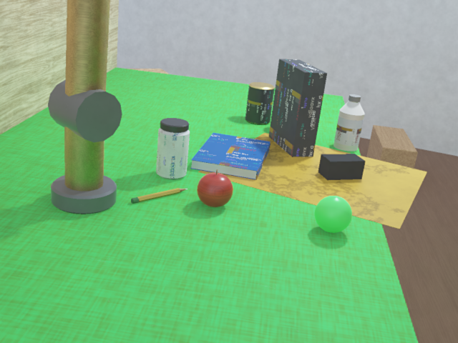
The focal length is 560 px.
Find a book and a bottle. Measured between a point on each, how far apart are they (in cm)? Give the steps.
Book: at (232, 156), depth ≈ 127.5 cm
Bottle: at (349, 125), depth ≈ 144.2 cm
Offset across the image ≈ 31.5 cm
Depth offset = 144.2 - 127.5 = 16.7 cm
Straight-line distance = √(offset across the image² + depth offset²) = √(31.5² + 16.7²) = 35.7 cm
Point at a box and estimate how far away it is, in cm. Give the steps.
Pixel: (341, 166)
Opposite edges: (319, 166), (363, 166)
Size in pixels = 363 - 319 = 44 px
True size ≈ 10.0 cm
Distance = focal length · true size / size in pixels = 560 · 10.0 / 44 = 127.3 cm
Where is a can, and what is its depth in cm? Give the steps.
Pixel: (259, 103)
Opposite edges: (257, 124), (262, 82)
Size in pixels = √((262 - 257)² + (124 - 82)²) = 42 px
True size ≈ 12.2 cm
Distance = focal length · true size / size in pixels = 560 · 12.2 / 42 = 162.7 cm
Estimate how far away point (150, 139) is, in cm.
139.0
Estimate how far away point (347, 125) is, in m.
1.44
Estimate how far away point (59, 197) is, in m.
0.97
